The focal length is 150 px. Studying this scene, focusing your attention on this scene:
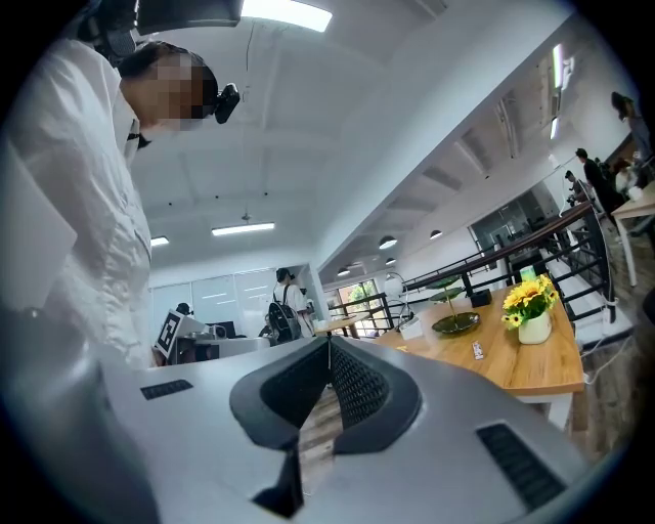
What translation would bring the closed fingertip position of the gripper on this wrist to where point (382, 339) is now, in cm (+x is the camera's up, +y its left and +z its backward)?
(-43.9, -35.3, -80.2)

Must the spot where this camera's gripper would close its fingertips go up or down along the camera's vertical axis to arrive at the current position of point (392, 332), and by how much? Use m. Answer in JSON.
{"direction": "down", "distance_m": 0.428}

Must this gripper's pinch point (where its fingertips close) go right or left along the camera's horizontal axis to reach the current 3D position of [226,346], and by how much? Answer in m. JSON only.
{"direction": "left", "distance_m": 0.116}

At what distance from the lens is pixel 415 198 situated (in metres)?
4.295

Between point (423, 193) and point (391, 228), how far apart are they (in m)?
1.795

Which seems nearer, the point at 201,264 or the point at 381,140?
the point at 381,140

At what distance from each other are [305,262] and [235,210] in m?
2.247

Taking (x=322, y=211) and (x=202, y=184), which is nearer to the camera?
(x=202, y=184)

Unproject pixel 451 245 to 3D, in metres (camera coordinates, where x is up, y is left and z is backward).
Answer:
(0.690, -4.800, -5.083)

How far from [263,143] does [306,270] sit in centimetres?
332.1

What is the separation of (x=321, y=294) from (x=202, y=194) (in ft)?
12.384

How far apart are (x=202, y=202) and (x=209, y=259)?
1.418 m

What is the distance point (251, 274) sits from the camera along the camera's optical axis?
3.720 m

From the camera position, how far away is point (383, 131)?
172.5 centimetres

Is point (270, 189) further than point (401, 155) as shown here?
Yes

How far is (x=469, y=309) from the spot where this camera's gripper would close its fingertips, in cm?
109.6

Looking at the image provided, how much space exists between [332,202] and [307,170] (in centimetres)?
88.3

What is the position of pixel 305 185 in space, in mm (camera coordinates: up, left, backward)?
(1824, 540, -3424)

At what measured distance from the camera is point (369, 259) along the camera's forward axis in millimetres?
7088

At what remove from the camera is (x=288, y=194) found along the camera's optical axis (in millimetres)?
3543

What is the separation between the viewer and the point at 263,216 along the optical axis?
12.231 ft

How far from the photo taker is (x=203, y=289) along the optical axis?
10.341 feet

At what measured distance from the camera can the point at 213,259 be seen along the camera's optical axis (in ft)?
11.154

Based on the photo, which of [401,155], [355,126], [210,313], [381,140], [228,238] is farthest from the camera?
[228,238]

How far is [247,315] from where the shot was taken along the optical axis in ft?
11.010

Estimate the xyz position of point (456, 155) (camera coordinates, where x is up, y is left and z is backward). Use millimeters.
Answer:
(2689, -3204, -2724)

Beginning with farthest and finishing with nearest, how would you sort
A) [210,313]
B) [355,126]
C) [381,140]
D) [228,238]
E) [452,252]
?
1. [452,252]
2. [228,238]
3. [210,313]
4. [355,126]
5. [381,140]
